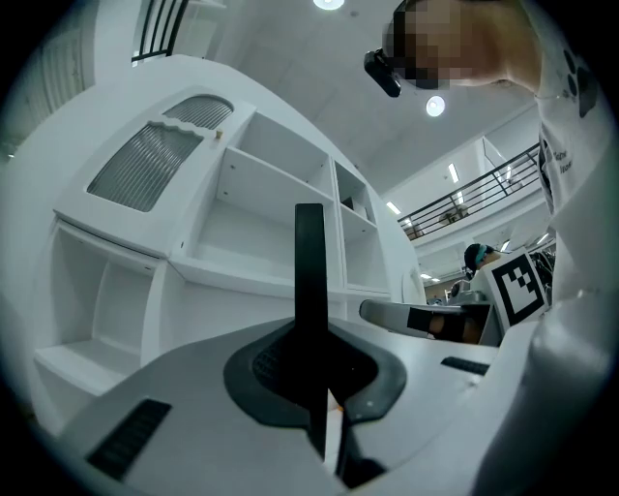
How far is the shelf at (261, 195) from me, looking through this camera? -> ~0.48 metres
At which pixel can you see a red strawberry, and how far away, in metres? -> No red strawberry in view
